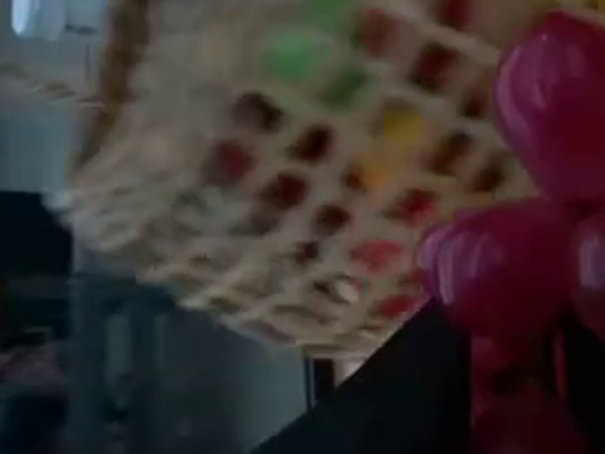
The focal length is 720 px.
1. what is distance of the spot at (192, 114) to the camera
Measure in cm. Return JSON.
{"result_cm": 26.0}
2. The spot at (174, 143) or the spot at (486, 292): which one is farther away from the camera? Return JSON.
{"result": "spot at (174, 143)"}
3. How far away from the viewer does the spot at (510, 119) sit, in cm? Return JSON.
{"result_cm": 8.8}
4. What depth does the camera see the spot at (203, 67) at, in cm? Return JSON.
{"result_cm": 25.2}
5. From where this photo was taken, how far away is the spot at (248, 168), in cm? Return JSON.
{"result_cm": 26.6}
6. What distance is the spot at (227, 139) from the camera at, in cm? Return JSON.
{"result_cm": 26.2}
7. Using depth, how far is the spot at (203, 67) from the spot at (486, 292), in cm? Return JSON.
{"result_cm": 18.4}
